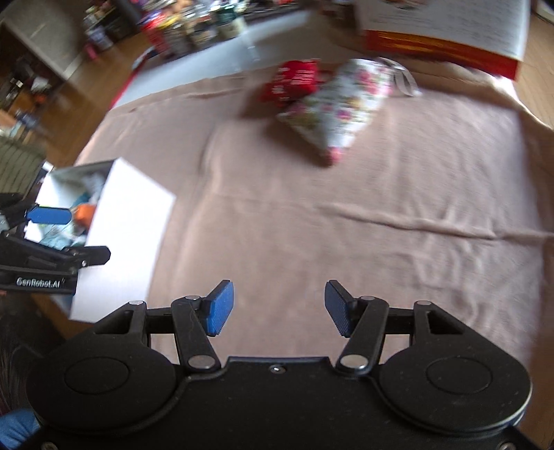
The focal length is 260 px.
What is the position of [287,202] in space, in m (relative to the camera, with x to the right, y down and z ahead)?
(0.008, -0.030, 0.301)

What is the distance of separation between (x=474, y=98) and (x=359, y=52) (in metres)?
0.210

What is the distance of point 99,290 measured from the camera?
0.795 feet

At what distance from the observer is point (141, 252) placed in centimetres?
30.7

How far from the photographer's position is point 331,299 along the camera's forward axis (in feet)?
0.393

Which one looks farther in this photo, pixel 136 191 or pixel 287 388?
pixel 136 191

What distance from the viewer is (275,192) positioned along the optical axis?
310mm

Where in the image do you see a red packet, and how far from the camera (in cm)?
(295,81), 30.1 cm

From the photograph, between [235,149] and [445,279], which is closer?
[445,279]

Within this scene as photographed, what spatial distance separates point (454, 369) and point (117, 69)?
8.377 ft

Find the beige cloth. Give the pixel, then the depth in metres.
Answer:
(346,224), 0.270 metres

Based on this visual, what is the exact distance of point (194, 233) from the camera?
1.076 feet

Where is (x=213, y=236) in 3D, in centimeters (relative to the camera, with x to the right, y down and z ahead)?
(-8.4, 1.1, 31.8)

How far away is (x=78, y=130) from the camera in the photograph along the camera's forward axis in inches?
55.08

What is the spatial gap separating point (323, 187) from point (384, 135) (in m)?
0.106

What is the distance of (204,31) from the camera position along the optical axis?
0.475 meters

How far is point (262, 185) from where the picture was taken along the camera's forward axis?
0.319m

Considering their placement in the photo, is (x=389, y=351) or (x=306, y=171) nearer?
(x=389, y=351)

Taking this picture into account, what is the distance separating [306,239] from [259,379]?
0.755 feet
